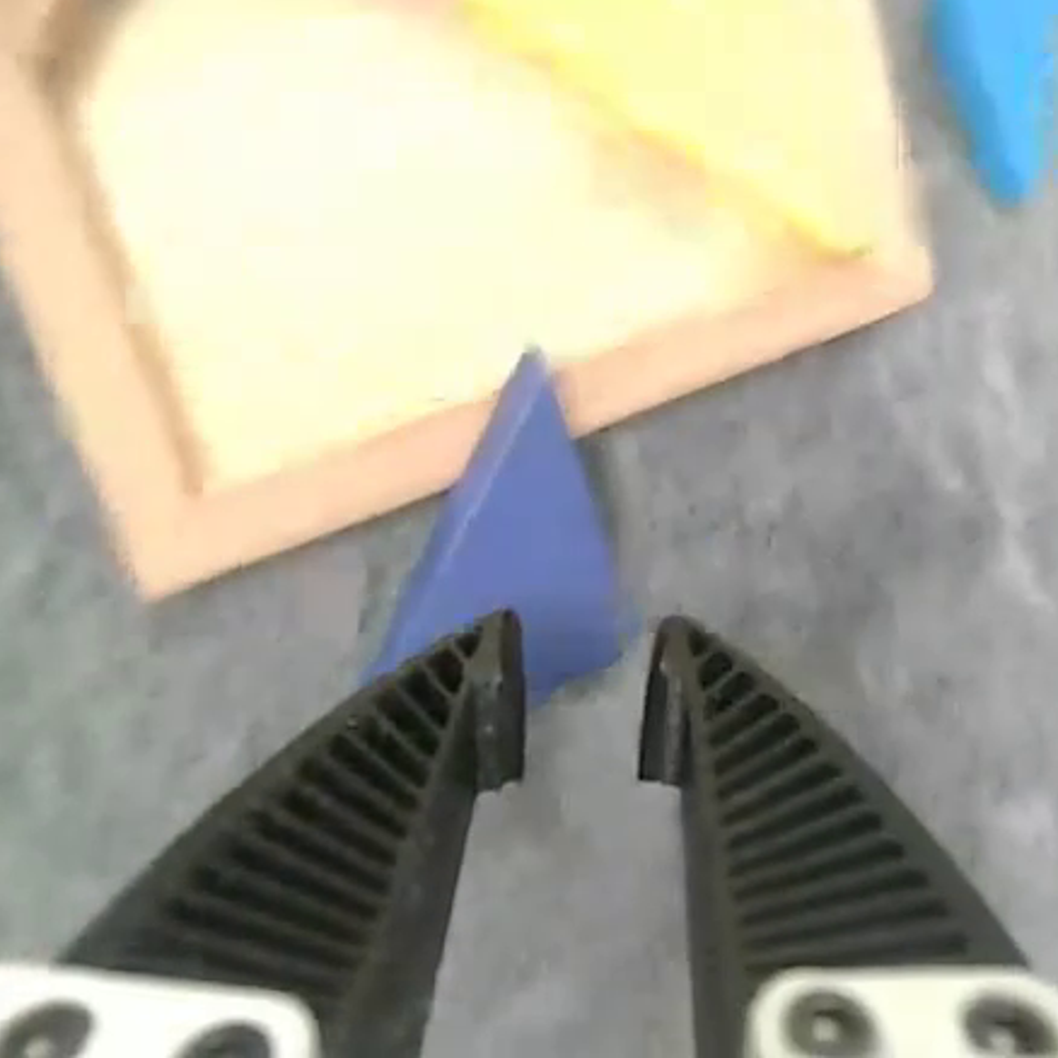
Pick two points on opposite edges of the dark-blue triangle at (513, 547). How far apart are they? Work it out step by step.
Physical size ≈ 2.8 cm
Edge pixels: (440, 512), (619, 597)
Size in the image = √((619 - 440)² + (597 - 512)²) = 198 px
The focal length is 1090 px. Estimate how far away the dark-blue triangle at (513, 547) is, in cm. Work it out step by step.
Distance from the camera = focal length × physical size / size in the image = 1090 × 2.8 / 198 = 15.4 cm
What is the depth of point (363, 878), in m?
0.089
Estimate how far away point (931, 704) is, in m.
0.189
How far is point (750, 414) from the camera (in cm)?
17.2
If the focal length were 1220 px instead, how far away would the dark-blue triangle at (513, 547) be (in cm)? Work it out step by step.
Distance from the camera = focal length × physical size / size in the image = 1220 × 2.8 / 198 = 17.3 cm
